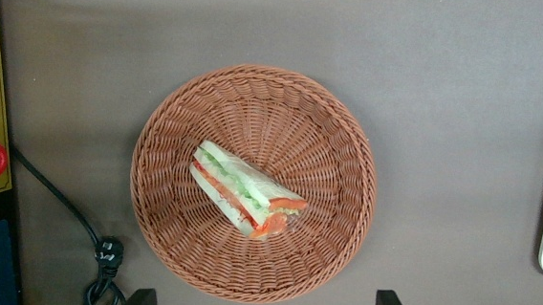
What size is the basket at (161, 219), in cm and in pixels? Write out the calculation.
Real span ≈ 29.3 cm
Opposite edges: (131, 184), (375, 184)
Apparent span = 375 - 131 = 244 px
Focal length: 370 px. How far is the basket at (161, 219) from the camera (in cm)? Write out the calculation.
Distance = focal length * real span / apparent span = 370 * 29.3 / 244 = 44.4 cm
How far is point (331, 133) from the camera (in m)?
0.461
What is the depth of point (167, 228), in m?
0.473
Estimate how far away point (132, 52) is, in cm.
46.1
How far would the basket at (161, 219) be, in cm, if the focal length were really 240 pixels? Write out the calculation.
Distance = focal length * real span / apparent span = 240 * 29.3 / 244 = 28.8 cm
